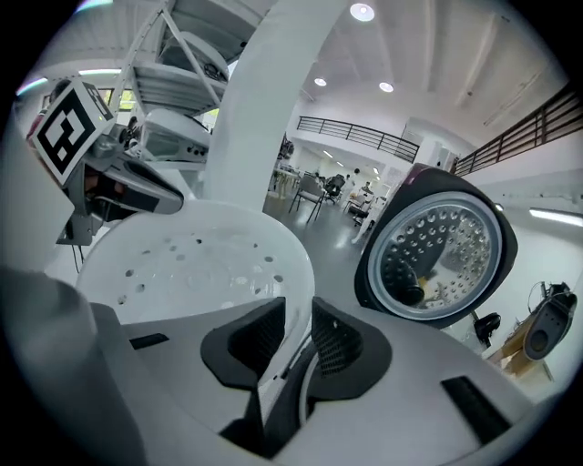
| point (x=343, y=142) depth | 15.8ft |
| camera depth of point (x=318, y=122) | 16.5ft |
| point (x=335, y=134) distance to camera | 15.9ft |
